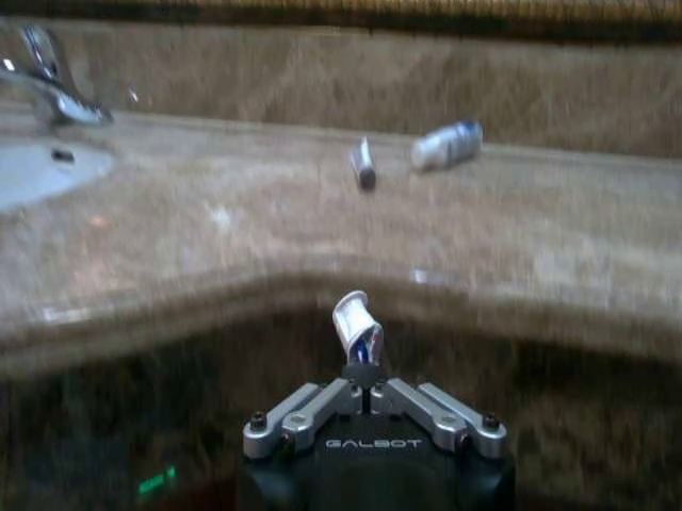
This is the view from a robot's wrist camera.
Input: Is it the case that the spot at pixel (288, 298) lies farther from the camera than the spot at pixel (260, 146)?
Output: no
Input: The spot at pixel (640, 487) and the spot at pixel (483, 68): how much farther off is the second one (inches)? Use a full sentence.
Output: The depth of the spot at pixel (483, 68) exceeds that of the spot at pixel (640, 487) by 8 inches.
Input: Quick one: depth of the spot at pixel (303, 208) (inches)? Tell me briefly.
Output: The depth of the spot at pixel (303, 208) is 15 inches.
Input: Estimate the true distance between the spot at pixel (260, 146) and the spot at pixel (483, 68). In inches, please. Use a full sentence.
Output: The real-world distance between the spot at pixel (260, 146) and the spot at pixel (483, 68) is approximately 15 inches.
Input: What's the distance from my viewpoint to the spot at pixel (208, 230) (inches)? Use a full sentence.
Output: Judging by eye, the spot at pixel (208, 230) is 14 inches from the camera.
